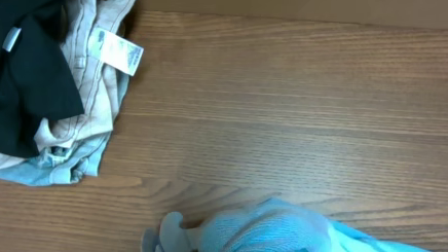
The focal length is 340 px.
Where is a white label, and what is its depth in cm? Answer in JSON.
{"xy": [116, 51], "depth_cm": 41.0}
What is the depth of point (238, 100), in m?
0.471
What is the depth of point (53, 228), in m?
0.444
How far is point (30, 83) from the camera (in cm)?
33.5
